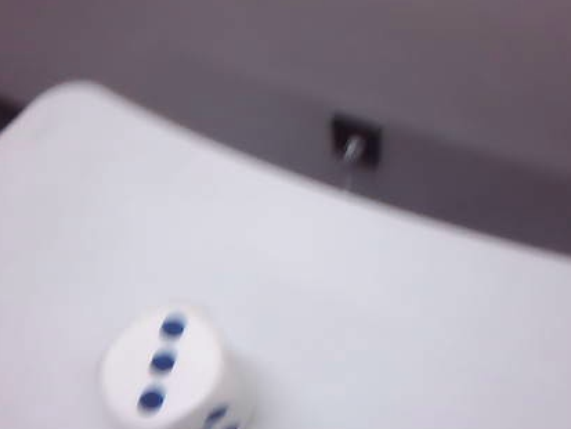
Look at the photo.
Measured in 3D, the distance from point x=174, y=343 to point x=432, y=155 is 0.684 m.
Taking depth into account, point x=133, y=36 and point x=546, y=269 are 0.902 m apart.
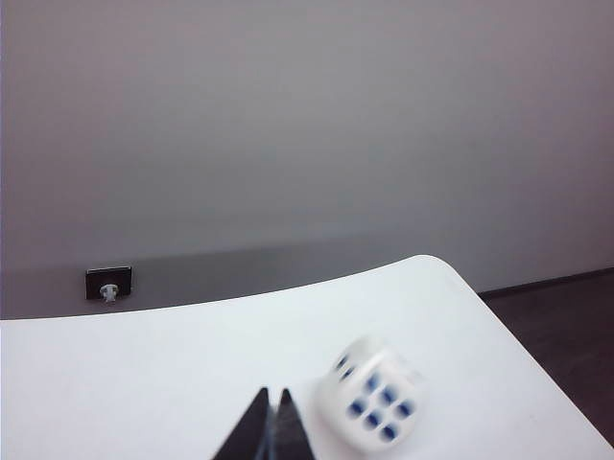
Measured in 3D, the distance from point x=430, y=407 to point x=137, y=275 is 0.687 m.
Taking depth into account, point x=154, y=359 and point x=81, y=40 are 0.460 m apart.
